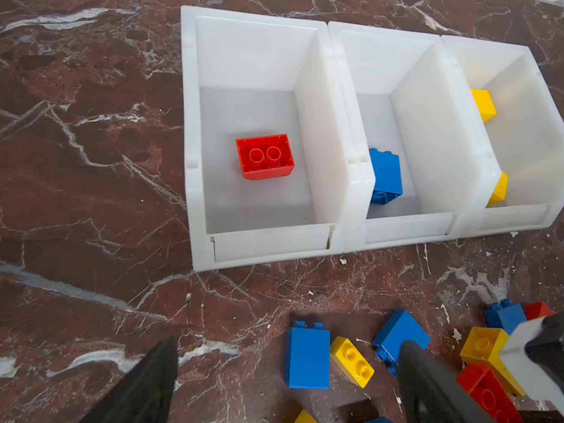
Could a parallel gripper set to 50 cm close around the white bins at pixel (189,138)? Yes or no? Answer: Yes.
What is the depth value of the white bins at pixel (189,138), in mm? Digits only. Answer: 185
